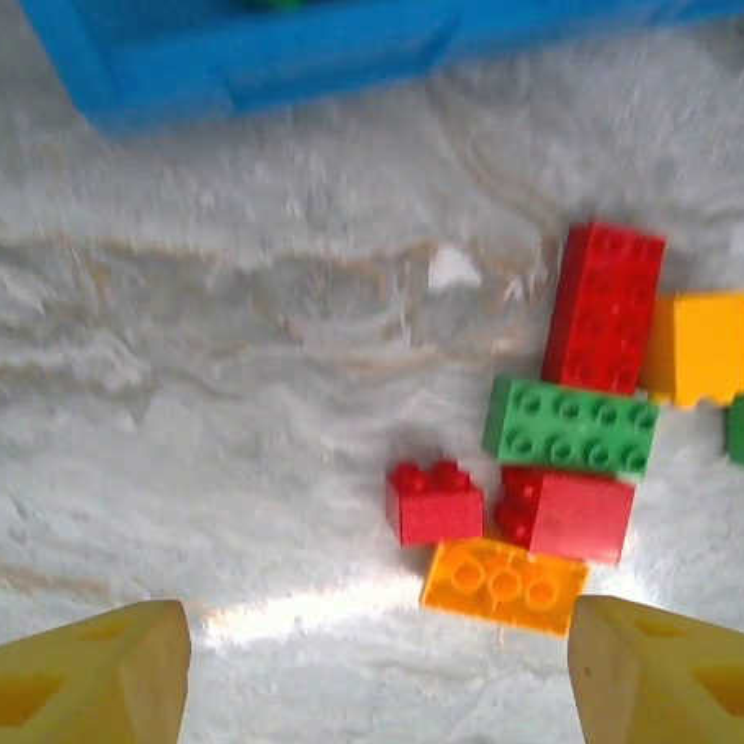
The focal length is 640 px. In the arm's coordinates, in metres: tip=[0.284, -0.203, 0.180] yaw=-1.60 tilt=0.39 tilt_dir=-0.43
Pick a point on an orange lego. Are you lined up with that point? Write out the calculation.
Orange lego: at (484, 579)
Where the gripper would land: (311, 444)
Offset right in the picture ~ 0.067 m
Offset up in the picture ~ -0.054 m
Picture right, in the arm's axes = (cos(yaw), sin(yaw)) = (cos(-1.60), sin(-1.60)) = (-0.029, -1.000)
Picture up, in the arm's axes = (-sin(yaw), cos(yaw)) = (1.000, -0.029)
Move = offset right * picture right + offset up * picture up = 0.067 * (-0.029, -1.000) + (-0.054) * (1.000, -0.029) = (-0.056, -0.065) m
Target = tip + move = (0.284, -0.203) + (-0.056, -0.065) = (0.228, -0.268) m
Distance to move = sqrt((-0.056)**2 + (-0.065)**2) = 0.086 m
Lined up (within 0.02 m)? 0.086 >= 0.02, so no
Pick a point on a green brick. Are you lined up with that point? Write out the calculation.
Green brick: at (543, 424)
Where the gripper would land: (311, 444)
Offset right in the picture ~ 0.088 m
Offset up in the picture ~ 0.009 m
Picture right, in the arm's axes = (cos(yaw), sin(yaw)) = (cos(-1.60), sin(-1.60)) = (-0.029, -1.000)
Picture up, in the arm's axes = (-sin(yaw), cos(yaw)) = (1.000, -0.029)
Move = offset right * picture right + offset up * picture up = 0.088 * (-0.029, -1.000) + 0.009 * (1.000, -0.029) = (0.006, -0.088) m
Target = tip + move = (0.284, -0.203) + (0.006, -0.088) = (0.290, -0.291) m
Distance to move = sqrt(0.006**2 + (-0.088)**2) = 0.088 m
Lined up (within 0.02 m)? 0.088 >= 0.02, so no
